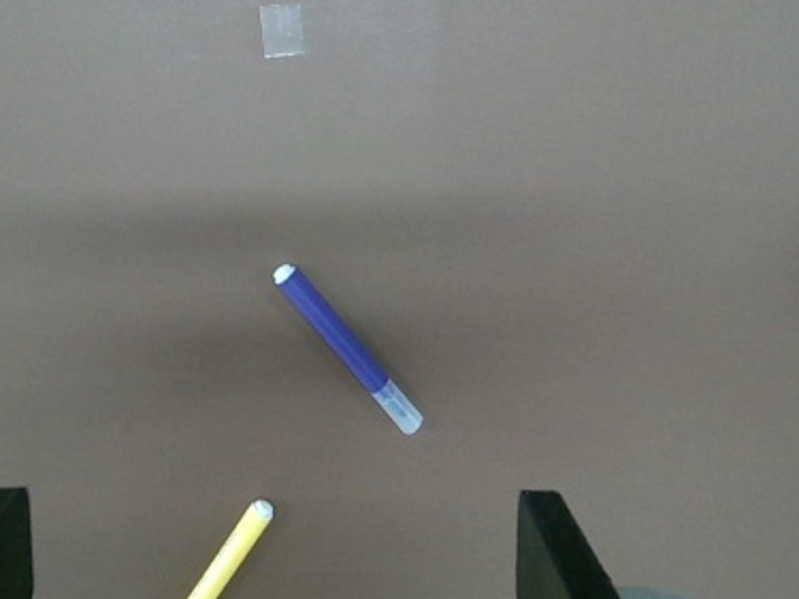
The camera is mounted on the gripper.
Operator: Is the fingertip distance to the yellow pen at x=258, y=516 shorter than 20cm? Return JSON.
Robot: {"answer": false}
